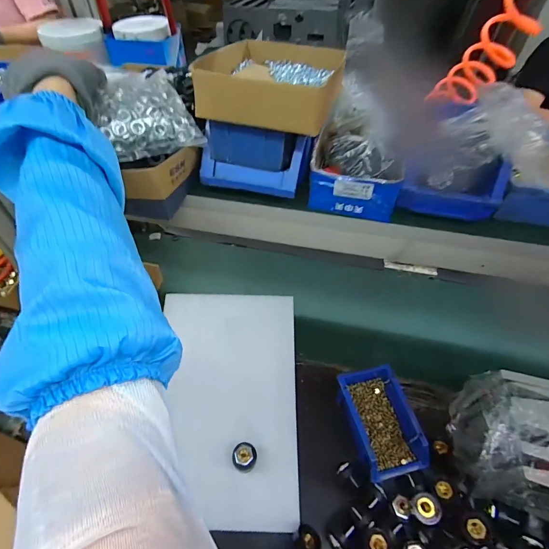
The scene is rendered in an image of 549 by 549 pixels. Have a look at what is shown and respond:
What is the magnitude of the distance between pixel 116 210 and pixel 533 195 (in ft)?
1.368

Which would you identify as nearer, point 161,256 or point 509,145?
point 509,145

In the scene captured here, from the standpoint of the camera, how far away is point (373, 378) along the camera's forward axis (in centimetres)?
64.6

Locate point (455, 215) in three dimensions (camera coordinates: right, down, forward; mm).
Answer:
(203, -68, 384)

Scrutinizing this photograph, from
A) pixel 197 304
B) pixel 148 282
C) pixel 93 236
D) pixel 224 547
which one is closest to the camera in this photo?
pixel 93 236

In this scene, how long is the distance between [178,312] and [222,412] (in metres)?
0.213

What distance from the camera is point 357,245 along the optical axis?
44.7cm

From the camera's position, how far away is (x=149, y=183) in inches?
13.17

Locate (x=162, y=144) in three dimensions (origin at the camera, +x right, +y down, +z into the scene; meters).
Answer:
(-0.122, -0.141, 0.352)

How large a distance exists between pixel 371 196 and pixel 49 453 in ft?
1.098

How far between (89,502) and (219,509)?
46.0cm

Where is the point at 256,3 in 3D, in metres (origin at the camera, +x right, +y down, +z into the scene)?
(-0.105, -1.536, 1.812)

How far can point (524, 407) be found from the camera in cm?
50.8

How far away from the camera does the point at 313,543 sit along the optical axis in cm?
50.5

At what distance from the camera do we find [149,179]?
1.092ft

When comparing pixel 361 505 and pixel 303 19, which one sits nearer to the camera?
pixel 361 505

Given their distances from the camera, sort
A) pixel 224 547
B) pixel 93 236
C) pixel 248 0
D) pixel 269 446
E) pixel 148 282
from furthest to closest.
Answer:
pixel 248 0 → pixel 269 446 → pixel 224 547 → pixel 148 282 → pixel 93 236

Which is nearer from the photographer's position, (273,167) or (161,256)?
(273,167)

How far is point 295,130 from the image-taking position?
1.063 ft

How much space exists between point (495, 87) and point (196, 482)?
67.0 cm

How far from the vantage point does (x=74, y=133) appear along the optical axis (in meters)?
0.243

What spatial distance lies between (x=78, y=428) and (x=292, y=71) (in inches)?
16.26

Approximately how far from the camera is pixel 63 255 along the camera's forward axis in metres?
0.205
